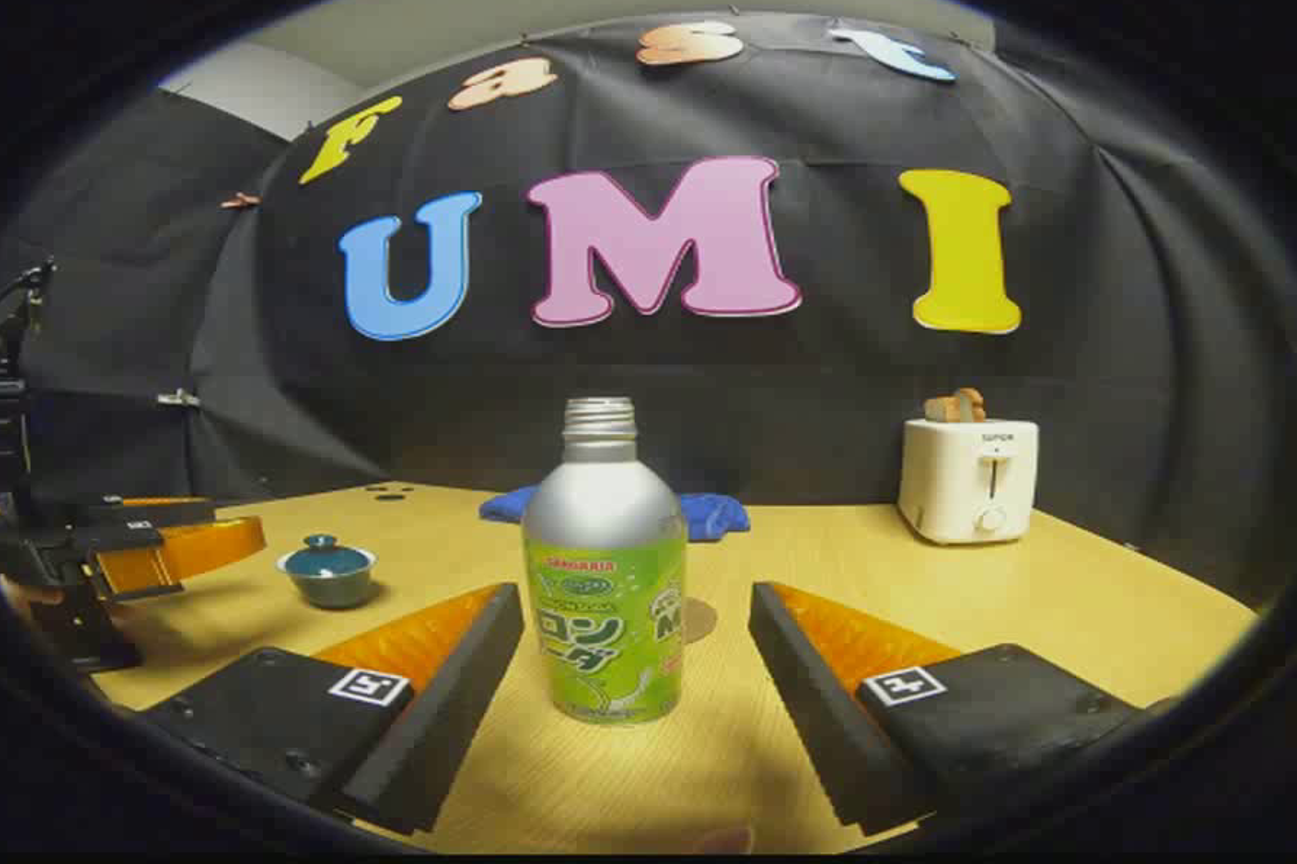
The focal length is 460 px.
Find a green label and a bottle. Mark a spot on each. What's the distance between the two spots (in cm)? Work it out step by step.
Green label: at (606, 590), depth ≈ 18.2 cm
Bottle: at (606, 524), depth ≈ 18.2 cm
Gap across the image ≈ 3.3 cm
Depth gap = 18.2 − 18.2 = 0.0 cm
Total distance = √(gap across the image² + depth gap²) = √(3.3² + 0.0²) = 3.3 cm
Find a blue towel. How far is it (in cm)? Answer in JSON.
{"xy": [715, 514], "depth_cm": 57.1}
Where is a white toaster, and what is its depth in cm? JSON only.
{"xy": [966, 463], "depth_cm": 40.7}
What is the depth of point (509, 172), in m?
0.681
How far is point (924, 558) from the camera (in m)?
0.405
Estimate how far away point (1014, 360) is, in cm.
52.7
